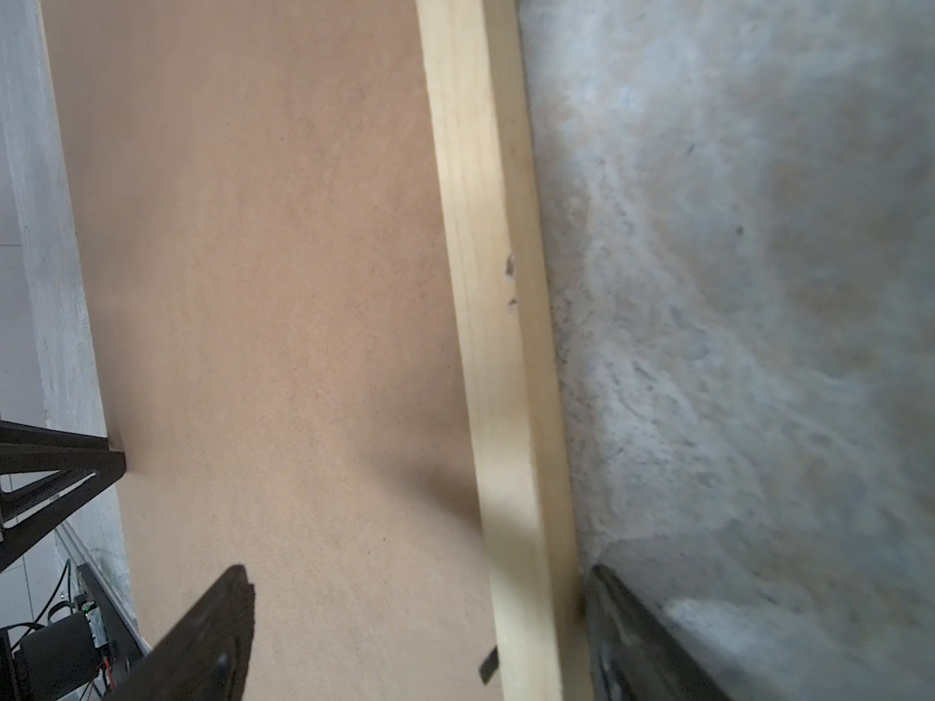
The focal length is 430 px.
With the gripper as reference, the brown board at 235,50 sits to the left.
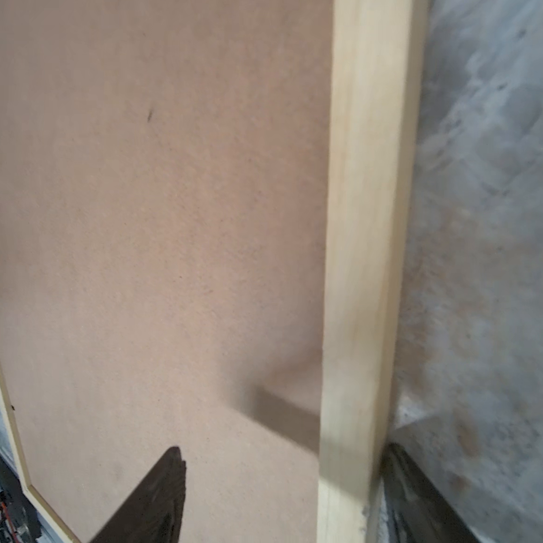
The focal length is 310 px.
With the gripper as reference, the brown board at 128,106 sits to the left.
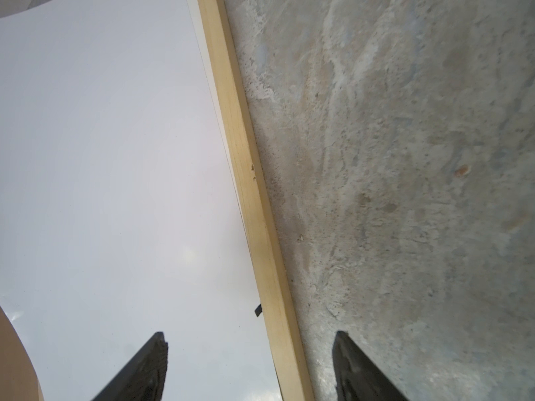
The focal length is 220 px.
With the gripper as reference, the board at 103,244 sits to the left.
